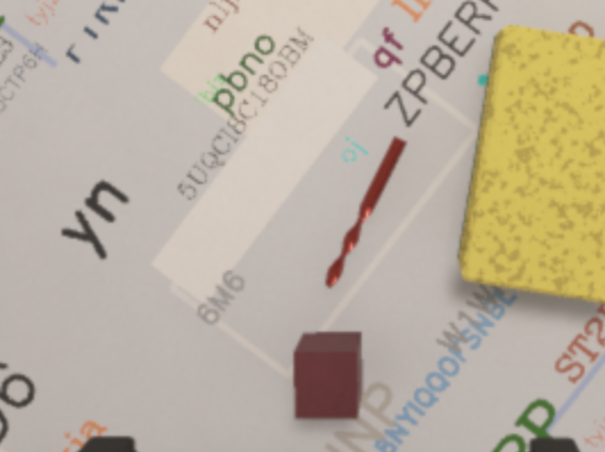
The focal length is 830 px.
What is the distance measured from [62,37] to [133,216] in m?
0.09

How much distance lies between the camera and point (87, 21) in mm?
389

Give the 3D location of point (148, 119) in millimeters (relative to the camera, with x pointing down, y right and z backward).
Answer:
(-50, -70, -392)

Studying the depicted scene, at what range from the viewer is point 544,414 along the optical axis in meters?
0.39

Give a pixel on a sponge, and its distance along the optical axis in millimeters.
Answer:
[562,164], 332 millimeters

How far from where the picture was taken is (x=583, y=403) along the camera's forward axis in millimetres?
385

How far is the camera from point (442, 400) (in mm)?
394

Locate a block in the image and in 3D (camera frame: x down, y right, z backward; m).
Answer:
(328,375), at (0.064, 0.012, -0.367)

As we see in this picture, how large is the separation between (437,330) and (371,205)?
0.07m

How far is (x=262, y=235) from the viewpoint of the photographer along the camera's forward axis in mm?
393

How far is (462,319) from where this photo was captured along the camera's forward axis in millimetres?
387

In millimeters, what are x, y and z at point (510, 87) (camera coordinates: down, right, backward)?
(-56, 85, -330)

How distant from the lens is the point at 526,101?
0.33m

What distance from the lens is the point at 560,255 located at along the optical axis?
0.34m
